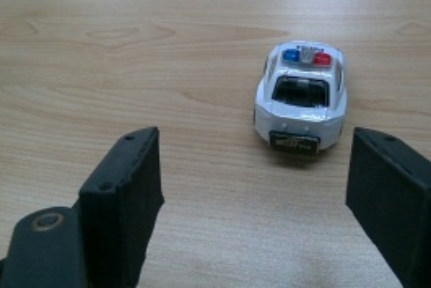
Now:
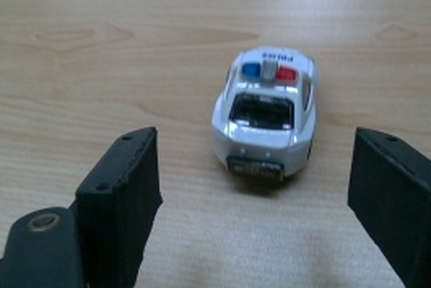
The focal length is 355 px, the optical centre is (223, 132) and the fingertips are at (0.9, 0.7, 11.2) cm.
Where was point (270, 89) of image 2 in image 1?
[308, 72]
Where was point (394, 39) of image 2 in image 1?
[413, 35]
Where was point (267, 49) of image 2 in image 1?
[300, 42]
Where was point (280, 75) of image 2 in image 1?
[317, 60]
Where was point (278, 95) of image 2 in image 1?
[315, 77]
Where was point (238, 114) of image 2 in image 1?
[280, 95]
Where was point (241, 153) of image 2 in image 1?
[282, 128]
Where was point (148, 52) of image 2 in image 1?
[189, 47]
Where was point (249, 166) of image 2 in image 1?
[289, 140]
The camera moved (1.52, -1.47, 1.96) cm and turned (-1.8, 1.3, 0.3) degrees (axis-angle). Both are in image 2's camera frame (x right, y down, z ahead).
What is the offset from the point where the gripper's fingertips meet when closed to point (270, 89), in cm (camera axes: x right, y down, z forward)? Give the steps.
In image 1: (308, 72)
Lens distortion: small
With the camera's turn undone = (308, 72) rotated by (1.8, -1.3, -0.3) degrees = (300, 60)
Shift in x = 300 - 270 = 30 px
Pixels from centre = 300 - 223 = 77 px
Depth = (focal length * move right - pixels from centre * move ahead) / shift = (355 * 1.52 - 77 * 1.96) / 30 = (539.6 - 150.92) / 30 = 388.68 / 30 = 13.0 cm
Right of the camera = (x - centre x) * depth / focal length = (270 - 223) * 13.0 / 355 = 1.7 cm
Down from the camera = (y - centre y) * depth / focal length = (89 - 132) * 13.0 / 355 = -1.6 cm
From the fingertips = (right, down, depth) - fingertips = (1.7, -1.6, 13.0) - (0.9, 0.7, 11.2) = (0.8, -2.3, 1.8) cm
Between the fingers? no
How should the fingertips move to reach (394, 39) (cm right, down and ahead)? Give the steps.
In image 1: (413, 35)
Lens distortion: small
With the camera's turn undone = (413, 35) rotated by (1.8, -1.3, -0.3) degrees = (404, 23)
Shift in y = 23 - 39 = -16 px
Pixels from centre = 23 - 132 = -109 px
Depth = (focal length * move down - pixels from centre * move ahead) / shift = (355 * (-1.47) - (-109) * 1.96) / (-16) = (-521.85 - (-213.64)) / (-16) = -308.21 / (-16) = 19.3 cm
Right of the camera = (x - centre x) * depth / focal length = (394 - 223) * 19.3 / 355 = 9.3 cm
Down from the camera = (y - centre y) * depth / focal length = (39 - 132) * 19.3 / 355 = -5.1 cm
From the fingertips = (right, down, depth) - fingertips = (9.3, -5.1, 19.3) - (0.9, 0.7, 11.2) = (8.4, -5.8, 8.1) cm
Between the fingers? no
